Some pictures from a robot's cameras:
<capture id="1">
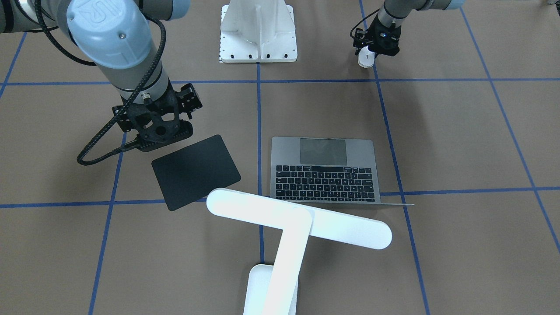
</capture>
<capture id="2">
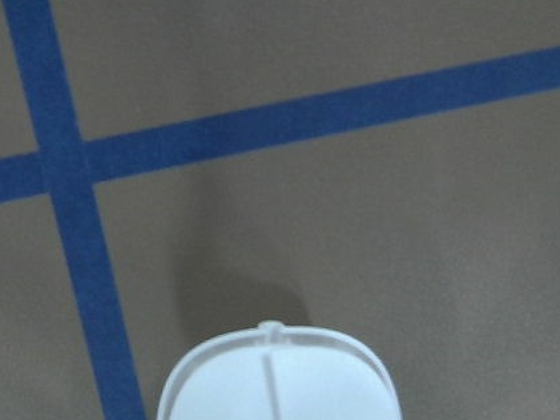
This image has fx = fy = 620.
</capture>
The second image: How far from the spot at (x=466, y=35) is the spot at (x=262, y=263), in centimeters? Approximately 8 centimeters
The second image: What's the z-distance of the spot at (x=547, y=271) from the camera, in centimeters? Approximately 17 centimeters
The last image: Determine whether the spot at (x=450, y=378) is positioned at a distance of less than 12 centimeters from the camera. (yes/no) No
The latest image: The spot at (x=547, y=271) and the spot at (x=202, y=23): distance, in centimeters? Approximately 11 centimeters
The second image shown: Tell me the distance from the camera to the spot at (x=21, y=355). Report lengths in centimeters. Approximately 16 centimeters
